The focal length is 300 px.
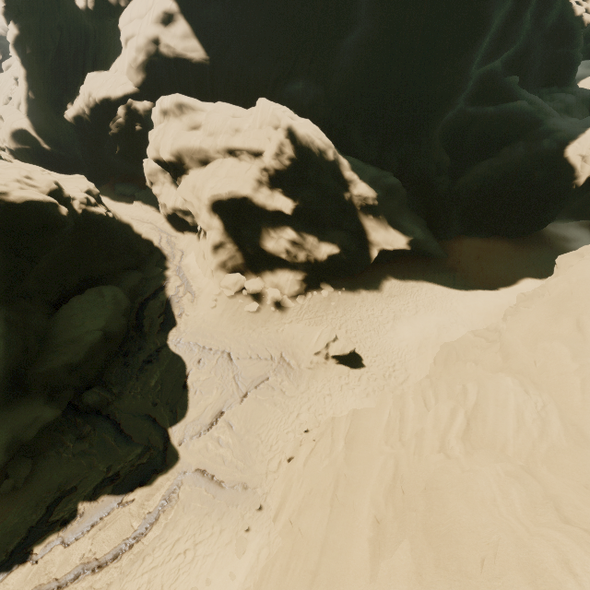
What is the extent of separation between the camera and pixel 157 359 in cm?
1747

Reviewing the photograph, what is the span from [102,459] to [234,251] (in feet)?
47.1

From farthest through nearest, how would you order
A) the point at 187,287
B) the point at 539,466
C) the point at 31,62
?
the point at 31,62 → the point at 187,287 → the point at 539,466

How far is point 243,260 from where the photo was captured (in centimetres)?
2223

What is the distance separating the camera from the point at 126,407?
49.3 ft

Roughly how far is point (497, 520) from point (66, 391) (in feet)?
57.8

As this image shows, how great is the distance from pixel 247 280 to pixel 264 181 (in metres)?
7.83

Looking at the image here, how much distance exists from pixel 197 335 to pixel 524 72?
4867 centimetres

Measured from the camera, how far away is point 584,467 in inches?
322

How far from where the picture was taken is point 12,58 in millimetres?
45969

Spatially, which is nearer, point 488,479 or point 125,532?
point 488,479

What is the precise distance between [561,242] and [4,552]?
153 feet

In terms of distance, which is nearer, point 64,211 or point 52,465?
point 52,465

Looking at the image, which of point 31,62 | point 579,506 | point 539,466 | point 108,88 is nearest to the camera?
point 579,506

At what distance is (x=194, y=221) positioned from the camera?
1120 inches

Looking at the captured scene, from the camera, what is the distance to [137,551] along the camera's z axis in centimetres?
1092

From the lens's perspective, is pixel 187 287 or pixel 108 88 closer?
pixel 187 287

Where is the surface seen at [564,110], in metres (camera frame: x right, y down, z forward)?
(31.48, -21.58, 34.44)

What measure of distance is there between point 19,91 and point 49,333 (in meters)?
39.6

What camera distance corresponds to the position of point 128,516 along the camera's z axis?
11.7 meters

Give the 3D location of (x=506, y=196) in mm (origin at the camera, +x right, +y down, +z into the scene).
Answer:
(20731, -9620, 28906)

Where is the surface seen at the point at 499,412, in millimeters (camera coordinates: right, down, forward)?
(6960, 4006, 10055)

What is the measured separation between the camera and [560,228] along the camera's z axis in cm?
3206
